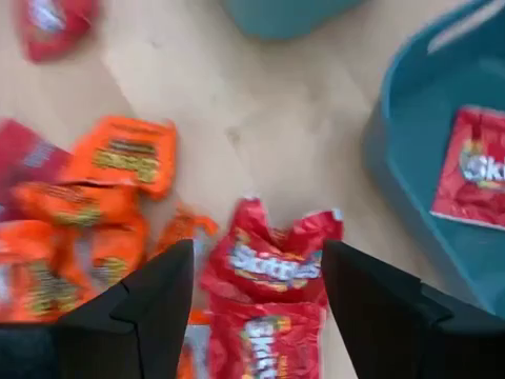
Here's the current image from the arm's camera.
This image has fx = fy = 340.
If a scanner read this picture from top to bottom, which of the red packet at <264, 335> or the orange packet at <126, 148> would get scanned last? the red packet
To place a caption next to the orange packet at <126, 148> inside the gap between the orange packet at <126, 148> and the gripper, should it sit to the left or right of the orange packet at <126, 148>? right
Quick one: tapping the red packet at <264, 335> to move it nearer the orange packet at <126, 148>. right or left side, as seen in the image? right
